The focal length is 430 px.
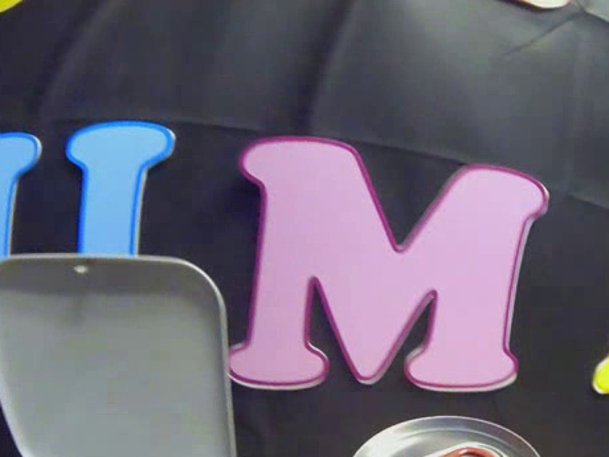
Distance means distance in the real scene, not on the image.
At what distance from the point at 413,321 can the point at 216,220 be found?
0.841ft

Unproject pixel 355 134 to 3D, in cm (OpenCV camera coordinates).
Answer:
(5.0, -12.0, 46.4)

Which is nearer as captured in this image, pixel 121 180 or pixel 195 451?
pixel 195 451

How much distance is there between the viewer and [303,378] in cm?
45.6

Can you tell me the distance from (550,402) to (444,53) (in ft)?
1.823

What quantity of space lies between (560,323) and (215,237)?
1.458ft

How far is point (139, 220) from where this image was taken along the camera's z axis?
1.490ft

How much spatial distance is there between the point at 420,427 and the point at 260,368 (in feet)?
1.251

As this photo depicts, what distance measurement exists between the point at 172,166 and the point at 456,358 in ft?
1.370

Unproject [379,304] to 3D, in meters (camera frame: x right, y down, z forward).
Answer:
(0.082, 0.095, 0.456)

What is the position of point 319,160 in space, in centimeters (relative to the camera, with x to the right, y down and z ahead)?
(1.3, -8.3, 45.6)

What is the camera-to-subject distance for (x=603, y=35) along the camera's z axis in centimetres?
49.3

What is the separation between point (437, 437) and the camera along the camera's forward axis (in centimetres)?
9.7

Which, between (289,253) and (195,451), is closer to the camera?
(195,451)

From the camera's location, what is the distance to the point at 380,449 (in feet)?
0.319

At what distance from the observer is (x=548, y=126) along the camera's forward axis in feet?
1.549

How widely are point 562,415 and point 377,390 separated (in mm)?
289

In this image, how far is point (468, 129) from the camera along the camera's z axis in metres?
0.468

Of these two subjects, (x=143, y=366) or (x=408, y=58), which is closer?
(x=143, y=366)

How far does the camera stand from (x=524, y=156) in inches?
18.42

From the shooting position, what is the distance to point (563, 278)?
46.0 centimetres
